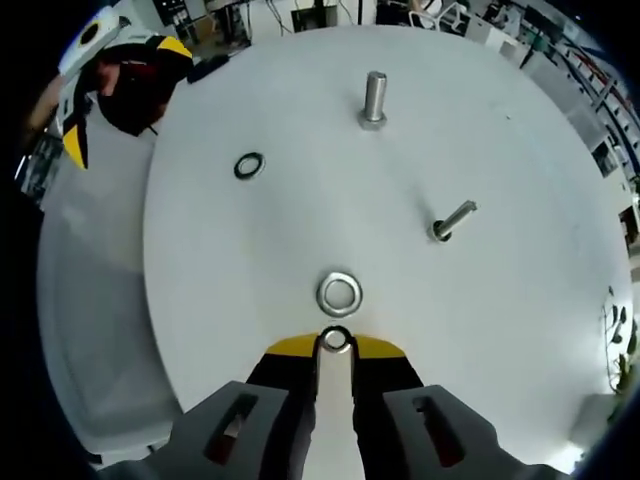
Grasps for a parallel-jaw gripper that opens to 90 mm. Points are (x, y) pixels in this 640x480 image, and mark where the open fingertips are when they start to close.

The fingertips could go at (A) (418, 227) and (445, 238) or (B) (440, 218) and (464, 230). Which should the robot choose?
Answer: B

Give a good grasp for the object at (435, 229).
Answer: [[450, 203], [454, 241]]

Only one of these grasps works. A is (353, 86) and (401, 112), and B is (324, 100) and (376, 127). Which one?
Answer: A

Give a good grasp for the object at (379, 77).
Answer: [[357, 91], [391, 107]]

